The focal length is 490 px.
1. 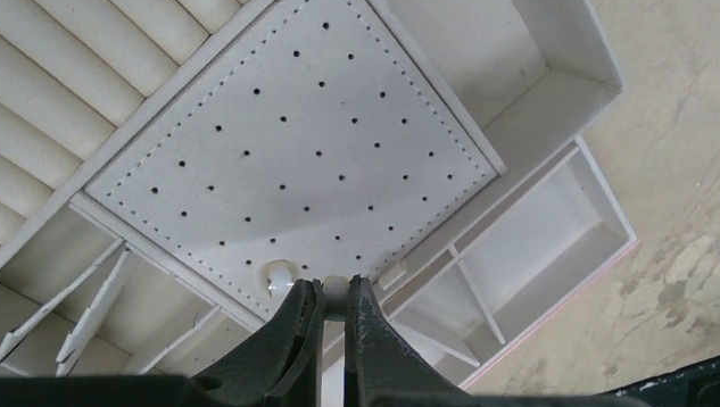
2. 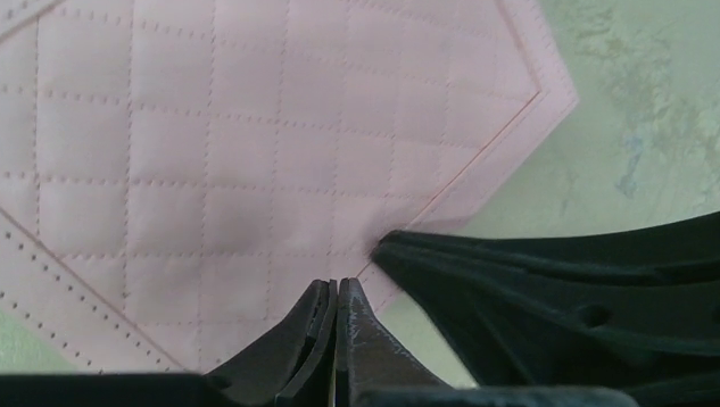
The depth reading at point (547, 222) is 39.4 centimetres.
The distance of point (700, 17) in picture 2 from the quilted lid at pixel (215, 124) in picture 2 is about 49.8 centimetres.
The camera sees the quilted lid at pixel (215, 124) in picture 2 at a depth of 15.8 centimetres.
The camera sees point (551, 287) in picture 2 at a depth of 15.4 centimetres.
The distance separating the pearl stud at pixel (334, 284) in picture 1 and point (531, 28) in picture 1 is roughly 13.2 centimetres.
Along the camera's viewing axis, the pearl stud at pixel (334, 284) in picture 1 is 13.4 centimetres out.
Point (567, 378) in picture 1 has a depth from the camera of 36.8 centimetres.
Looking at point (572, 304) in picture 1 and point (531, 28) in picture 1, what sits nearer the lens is point (531, 28) in picture 1.
